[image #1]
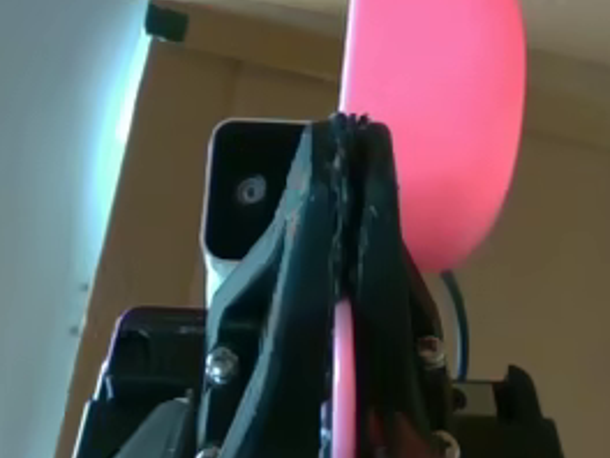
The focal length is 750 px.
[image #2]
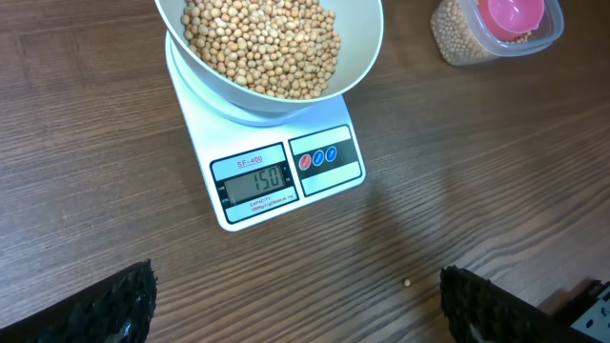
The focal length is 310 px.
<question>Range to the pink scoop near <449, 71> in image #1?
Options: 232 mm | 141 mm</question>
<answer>141 mm</answer>
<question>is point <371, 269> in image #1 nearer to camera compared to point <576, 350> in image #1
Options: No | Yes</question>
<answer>Yes</answer>
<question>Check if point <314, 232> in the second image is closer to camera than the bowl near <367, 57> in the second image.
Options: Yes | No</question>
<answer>No</answer>
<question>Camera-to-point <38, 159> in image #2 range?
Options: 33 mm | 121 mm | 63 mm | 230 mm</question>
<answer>230 mm</answer>
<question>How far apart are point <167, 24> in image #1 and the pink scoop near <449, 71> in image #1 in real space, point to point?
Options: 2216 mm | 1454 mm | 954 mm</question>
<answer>954 mm</answer>
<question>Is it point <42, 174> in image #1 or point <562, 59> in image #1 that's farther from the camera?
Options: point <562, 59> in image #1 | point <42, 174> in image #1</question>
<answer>point <42, 174> in image #1</answer>
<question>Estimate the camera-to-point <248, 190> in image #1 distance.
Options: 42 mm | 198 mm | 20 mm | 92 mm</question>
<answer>198 mm</answer>
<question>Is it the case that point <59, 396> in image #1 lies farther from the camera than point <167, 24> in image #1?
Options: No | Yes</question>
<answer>Yes</answer>
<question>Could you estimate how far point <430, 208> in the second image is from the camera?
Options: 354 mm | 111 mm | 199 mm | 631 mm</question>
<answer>354 mm</answer>
